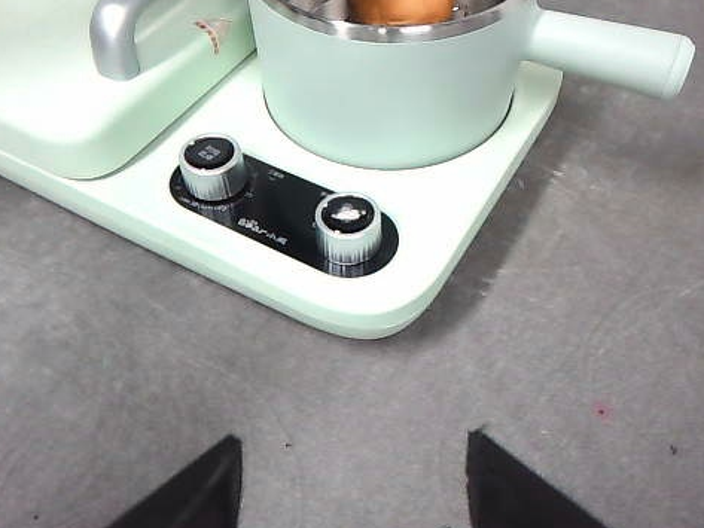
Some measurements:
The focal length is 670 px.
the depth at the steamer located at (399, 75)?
~33.1 cm
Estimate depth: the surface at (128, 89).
~37.0 cm
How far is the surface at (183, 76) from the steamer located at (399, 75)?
~13.6 cm
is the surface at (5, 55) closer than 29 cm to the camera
No
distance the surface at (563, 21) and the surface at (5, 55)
~31.0 cm
